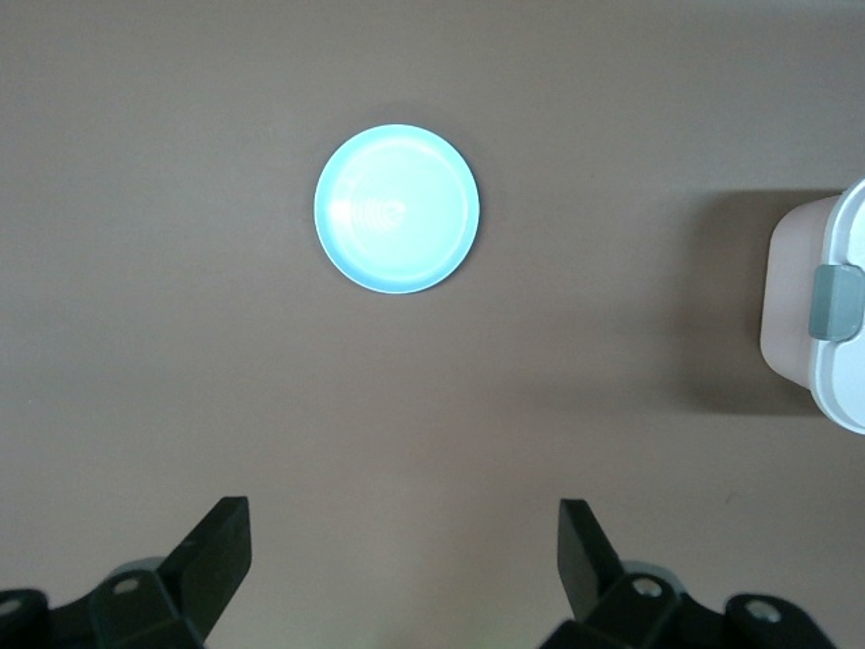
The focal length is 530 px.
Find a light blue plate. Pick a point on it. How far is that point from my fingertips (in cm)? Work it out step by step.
Where the fingertips would meet: pixel (403, 528), depth ≈ 16.4 cm
Light blue plate: pixel (398, 206), depth ≈ 59.3 cm
Forward = object depth - fingertip depth = 59.3 - 16.4 = 42.9 cm
Right of the fingertips ≈ -3.3 cm
Down from the fingertips ≈ -20.3 cm
Total distance = √(forward² + right² + down²) = √(42.9² + (-3.3)² + (-20.3)²) = 47.6 cm
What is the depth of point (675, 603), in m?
0.101
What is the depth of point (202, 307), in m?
0.626
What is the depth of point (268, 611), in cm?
68.3
